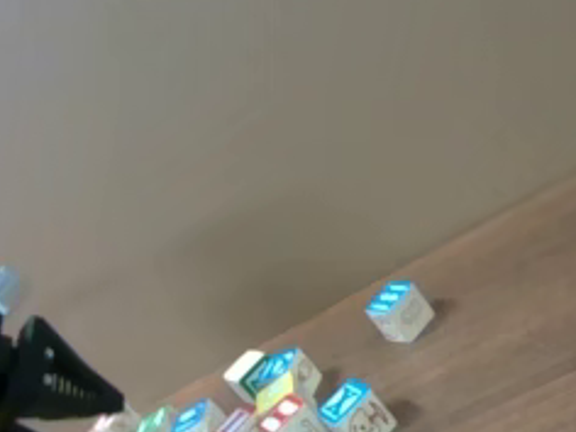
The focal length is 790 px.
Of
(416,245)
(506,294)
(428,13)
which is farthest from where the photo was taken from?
(416,245)

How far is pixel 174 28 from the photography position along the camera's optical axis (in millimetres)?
612

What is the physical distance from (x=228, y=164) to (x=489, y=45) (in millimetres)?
227

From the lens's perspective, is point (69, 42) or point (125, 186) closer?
point (69, 42)

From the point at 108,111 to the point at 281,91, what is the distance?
13.8cm

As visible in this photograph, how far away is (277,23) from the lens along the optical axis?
59.4 centimetres

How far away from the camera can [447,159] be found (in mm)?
613

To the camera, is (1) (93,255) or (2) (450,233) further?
(1) (93,255)

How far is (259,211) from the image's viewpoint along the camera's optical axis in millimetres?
665

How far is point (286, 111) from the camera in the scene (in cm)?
62.3

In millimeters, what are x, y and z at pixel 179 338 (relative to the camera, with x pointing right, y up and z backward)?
(-92, -109, -736)

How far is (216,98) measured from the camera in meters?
0.630

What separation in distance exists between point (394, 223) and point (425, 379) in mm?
186

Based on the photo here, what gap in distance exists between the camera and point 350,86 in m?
0.604

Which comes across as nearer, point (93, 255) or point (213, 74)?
point (213, 74)

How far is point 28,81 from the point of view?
0.653 metres

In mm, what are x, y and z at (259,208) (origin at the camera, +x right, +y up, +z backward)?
(-19, 6, -664)

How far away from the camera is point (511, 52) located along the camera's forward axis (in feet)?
1.860

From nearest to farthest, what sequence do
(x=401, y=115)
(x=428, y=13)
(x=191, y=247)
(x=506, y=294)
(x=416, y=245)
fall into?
(x=506, y=294), (x=428, y=13), (x=401, y=115), (x=416, y=245), (x=191, y=247)

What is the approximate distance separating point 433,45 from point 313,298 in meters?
0.243

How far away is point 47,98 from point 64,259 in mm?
144

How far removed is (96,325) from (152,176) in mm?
162

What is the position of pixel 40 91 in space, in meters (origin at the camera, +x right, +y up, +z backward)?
(-0.185, 0.096, -0.655)
